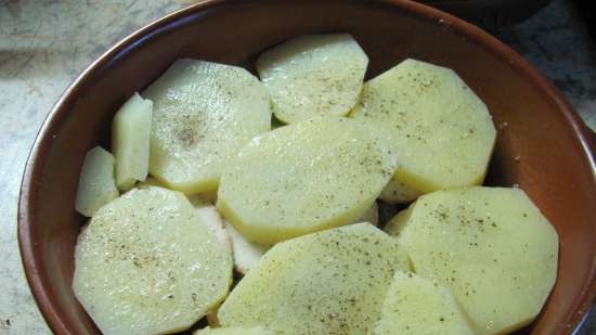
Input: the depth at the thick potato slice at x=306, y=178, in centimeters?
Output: approx. 38.2 centimeters
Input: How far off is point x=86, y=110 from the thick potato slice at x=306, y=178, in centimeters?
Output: approx. 9.5 centimeters
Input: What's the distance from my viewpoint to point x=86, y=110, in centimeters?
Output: approx. 39.4 centimeters
